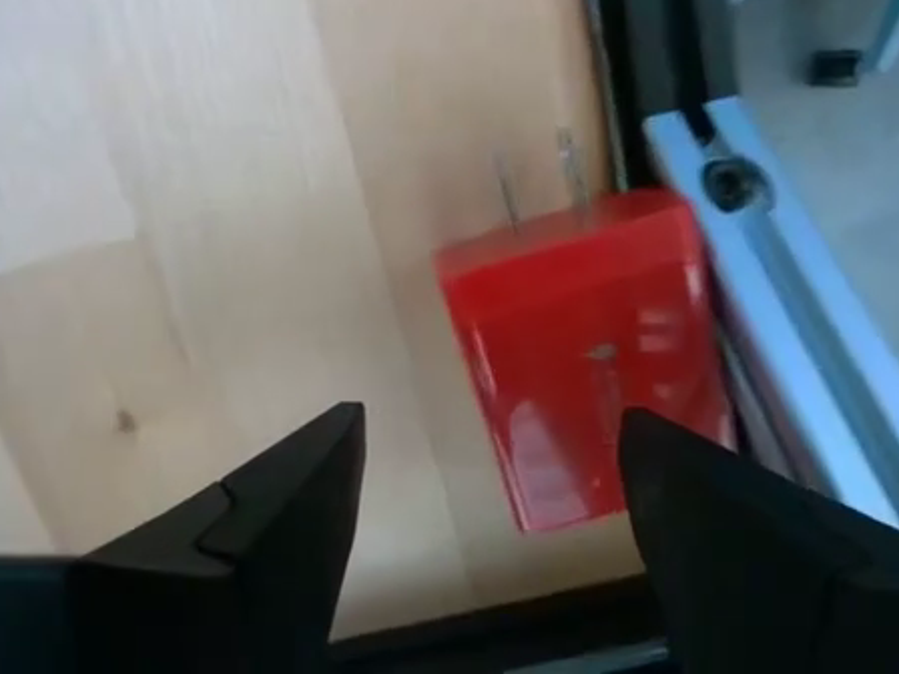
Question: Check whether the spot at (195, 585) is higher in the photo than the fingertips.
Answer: no

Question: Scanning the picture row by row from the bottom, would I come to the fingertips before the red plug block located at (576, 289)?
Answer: yes

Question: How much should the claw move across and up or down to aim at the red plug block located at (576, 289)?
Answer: right: 1.6 centimeters, then up: 2.2 centimeters

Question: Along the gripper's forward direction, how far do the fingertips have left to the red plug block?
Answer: 1.1 centimeters

